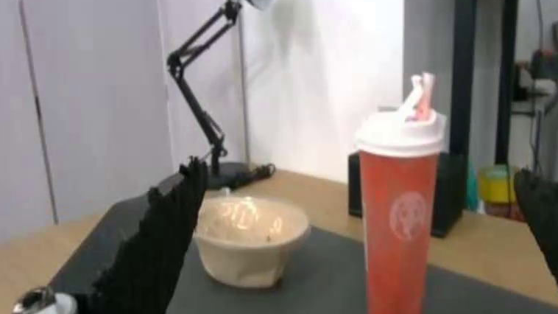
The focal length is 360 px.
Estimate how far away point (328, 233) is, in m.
0.656
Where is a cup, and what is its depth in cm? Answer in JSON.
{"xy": [400, 149], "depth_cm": 32.5}
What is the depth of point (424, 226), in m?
0.353
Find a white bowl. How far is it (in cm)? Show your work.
Pixel: (255, 222)
Edge pixels: (245, 287), (256, 197)
Size in pixels = √((256 - 245)² + (287 - 197)²) = 91 px
Real size ≈ 13.5 cm
Distance from the camera = focal length × real size / size in pixels = 360 × 13.5 / 91 = 53.4 cm
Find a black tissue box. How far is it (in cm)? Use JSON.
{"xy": [452, 170], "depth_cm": 63.0}
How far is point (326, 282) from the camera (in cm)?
52.0
